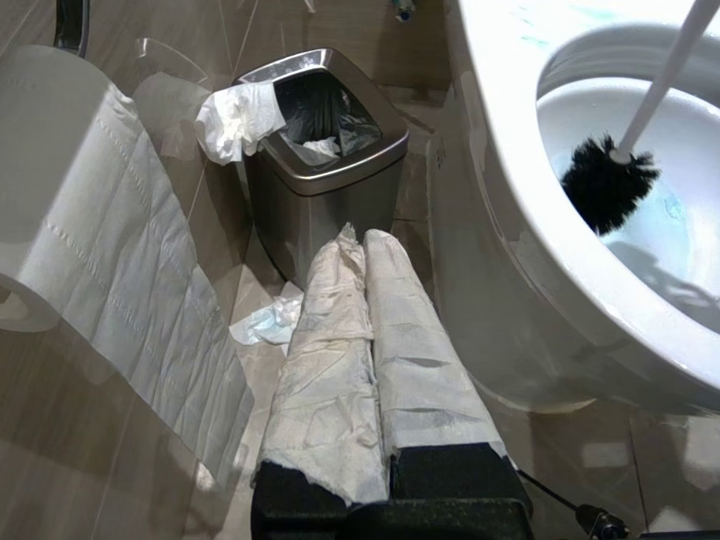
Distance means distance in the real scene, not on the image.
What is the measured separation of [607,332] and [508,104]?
241 mm

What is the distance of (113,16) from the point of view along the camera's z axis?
1.303ft

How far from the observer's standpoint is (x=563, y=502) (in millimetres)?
738

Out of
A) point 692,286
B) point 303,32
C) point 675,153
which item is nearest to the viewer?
point 692,286

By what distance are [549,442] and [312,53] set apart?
2.258 ft

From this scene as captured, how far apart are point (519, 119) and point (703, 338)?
0.243 metres

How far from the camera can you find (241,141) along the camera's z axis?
644 millimetres

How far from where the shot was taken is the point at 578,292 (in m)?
0.398

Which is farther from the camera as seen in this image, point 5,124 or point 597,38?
point 597,38

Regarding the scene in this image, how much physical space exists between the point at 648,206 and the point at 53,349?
0.670m

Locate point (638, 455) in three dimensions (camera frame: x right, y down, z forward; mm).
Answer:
(423, 284, 814)

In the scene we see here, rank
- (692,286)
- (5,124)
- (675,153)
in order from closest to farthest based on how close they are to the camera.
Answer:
(5,124), (692,286), (675,153)

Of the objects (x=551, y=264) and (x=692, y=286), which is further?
(x=692, y=286)

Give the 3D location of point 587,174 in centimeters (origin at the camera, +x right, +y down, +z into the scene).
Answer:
(27.8, -11.7, 65.9)

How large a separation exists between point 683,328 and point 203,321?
34.3 cm

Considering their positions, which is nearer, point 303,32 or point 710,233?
point 710,233

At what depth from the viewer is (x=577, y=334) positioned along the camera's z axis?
1.383 feet

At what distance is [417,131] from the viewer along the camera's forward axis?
1.173 meters

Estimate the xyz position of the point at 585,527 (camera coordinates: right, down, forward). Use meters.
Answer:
(0.256, 0.295, 0.600)

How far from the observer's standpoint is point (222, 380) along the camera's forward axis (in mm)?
431

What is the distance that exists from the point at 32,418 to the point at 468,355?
0.627m

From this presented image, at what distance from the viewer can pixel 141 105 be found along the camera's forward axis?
17.98 inches

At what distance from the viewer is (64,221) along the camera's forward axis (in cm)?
18.7
